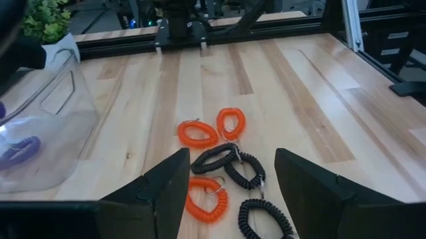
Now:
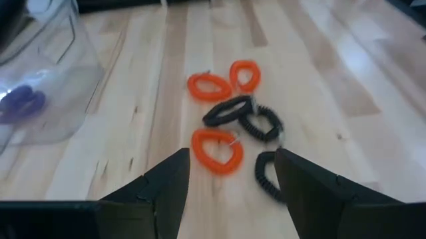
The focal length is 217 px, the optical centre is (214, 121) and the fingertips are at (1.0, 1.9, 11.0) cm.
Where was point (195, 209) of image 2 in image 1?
out of view
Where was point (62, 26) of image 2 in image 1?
[64, 82]
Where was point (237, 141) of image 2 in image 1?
[222, 189]
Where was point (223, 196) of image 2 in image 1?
out of view
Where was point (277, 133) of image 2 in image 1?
[259, 180]
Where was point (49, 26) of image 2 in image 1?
[52, 82]
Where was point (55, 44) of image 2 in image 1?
[56, 98]
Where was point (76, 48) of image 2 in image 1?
[75, 96]
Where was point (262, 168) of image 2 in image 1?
[245, 217]
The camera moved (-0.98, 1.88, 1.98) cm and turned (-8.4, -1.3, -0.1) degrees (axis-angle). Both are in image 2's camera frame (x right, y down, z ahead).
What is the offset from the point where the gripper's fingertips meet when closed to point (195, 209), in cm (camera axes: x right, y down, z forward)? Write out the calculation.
Match in image 1: out of view, so can't triangulate
Depth by eye ~ 19.2 cm
Right of the camera = (x - centre x) * depth / focal length = (195 - 214) * 19.2 / 217 = -1.7 cm
Down from the camera = (y - centre y) * depth / focal length = (209 - 121) * 19.2 / 217 = 7.8 cm
Offset = (right, down, depth) - fingertips = (-1.7, 7.8, 19.2) - (1.0, 1.9, 11.0) = (-2.7, 5.9, 8.2) cm
Between the fingers? no
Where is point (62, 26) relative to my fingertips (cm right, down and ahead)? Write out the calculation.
Match in image 1: (64, 82)
Lens distortion: small
Without the rotation = (64, 82) rotated by (8.4, 1.3, 0.1) degrees = (66, 49)
Disparity in y = 49 - 26 = 23 px
Pixels from centre = 49 - 121 = -72 px
Depth = (focal length * move down - pixels from centre * move ahead) / disparity = (217 * 1.88 - (-72) * 1.98) / 23 = (407.96 - (-142.56)) / 23 = 550.52 / 23 = 23.9 cm
Right of the camera ~ -17.0 cm
Down from the camera ~ -10.7 cm
Offset = (right, down, depth) - fingertips = (-17.0, -10.7, 23.9) - (1.0, 1.9, 11.0) = (-18.0, -12.6, 12.9) cm
Between the fingers? no
